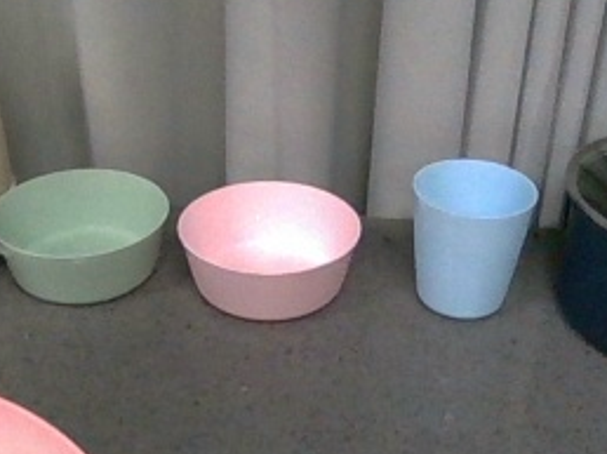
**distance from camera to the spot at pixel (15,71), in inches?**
26.9

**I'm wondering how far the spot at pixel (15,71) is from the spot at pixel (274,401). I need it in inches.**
13.1

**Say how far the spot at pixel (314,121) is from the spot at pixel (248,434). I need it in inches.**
9.5

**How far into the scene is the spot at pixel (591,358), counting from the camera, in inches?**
22.0

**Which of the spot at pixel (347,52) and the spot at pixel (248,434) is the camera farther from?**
spot at pixel (347,52)

